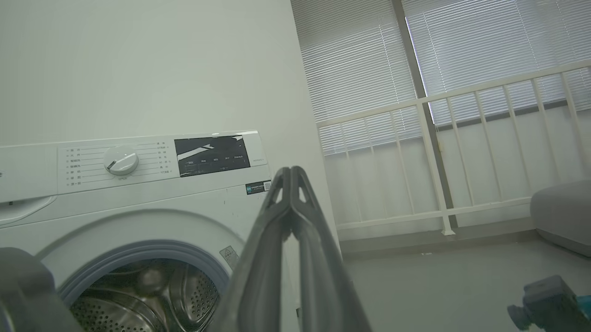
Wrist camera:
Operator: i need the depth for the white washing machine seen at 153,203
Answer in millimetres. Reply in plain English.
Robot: The white washing machine seen at 153,203 sits 425 millimetres from the camera.
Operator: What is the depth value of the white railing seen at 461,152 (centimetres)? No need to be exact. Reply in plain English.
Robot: Along the camera's viewing axis, the white railing seen at 461,152 is 145 centimetres out.
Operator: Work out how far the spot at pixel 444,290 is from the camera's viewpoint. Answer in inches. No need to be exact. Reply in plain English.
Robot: In camera coordinates, the spot at pixel 444,290 has a depth of 42 inches.
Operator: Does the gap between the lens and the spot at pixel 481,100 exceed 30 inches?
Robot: Yes
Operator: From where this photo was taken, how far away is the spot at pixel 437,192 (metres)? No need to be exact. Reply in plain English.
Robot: The camera is separated from the spot at pixel 437,192 by 1.49 metres.
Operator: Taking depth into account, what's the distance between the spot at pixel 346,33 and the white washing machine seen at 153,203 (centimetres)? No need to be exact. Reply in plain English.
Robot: The actual distance between the spot at pixel 346,33 and the white washing machine seen at 153,203 is close to 164 centimetres.
